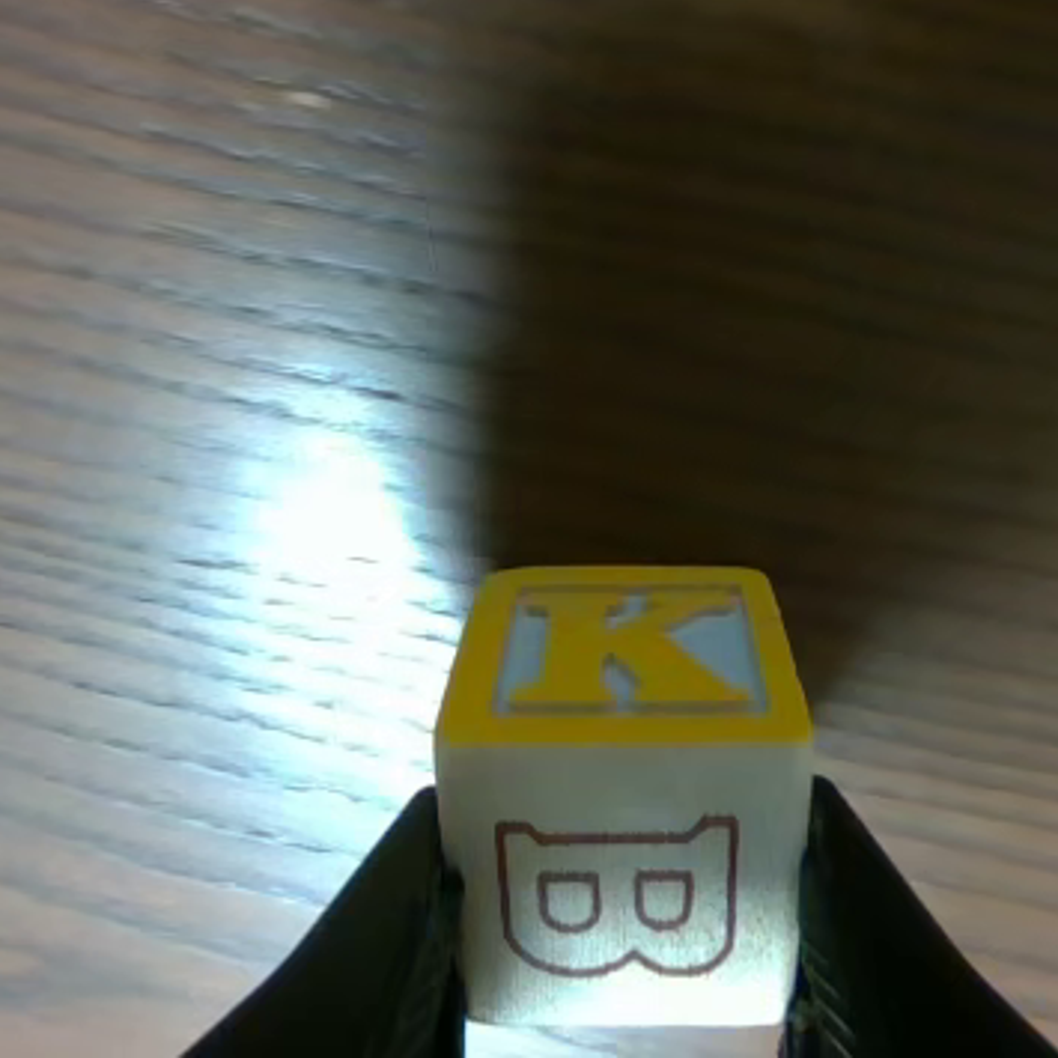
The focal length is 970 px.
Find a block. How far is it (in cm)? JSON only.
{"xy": [627, 764], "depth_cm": 7.3}
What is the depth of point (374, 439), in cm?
9.6
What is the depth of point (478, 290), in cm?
9.0
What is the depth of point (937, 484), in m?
0.096
